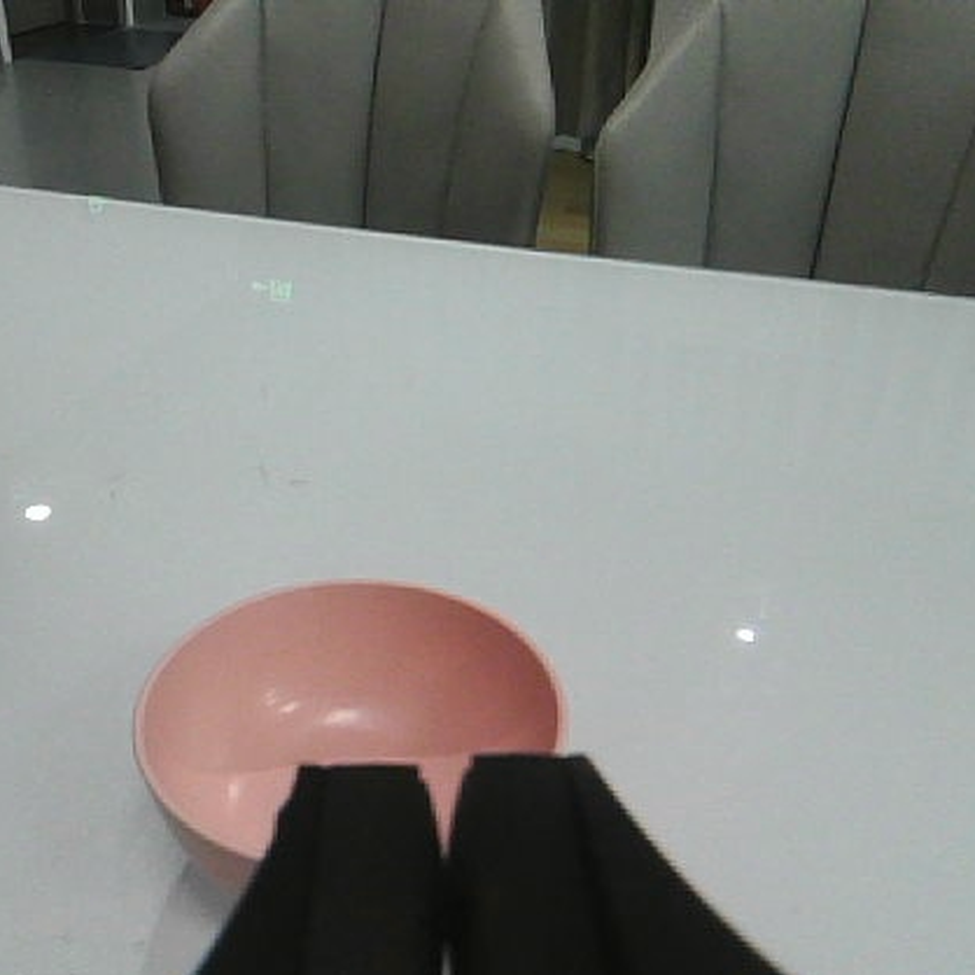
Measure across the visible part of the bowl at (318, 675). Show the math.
True size ~ 13.4 cm
Opposite edges: (137, 762), (550, 672)
Size in pixels = sqrt((550 - 137)**2 + (762 - 672)**2) = 423 px
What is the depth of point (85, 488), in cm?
57.7
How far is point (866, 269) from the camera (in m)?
1.199
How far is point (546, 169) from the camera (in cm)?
122.5
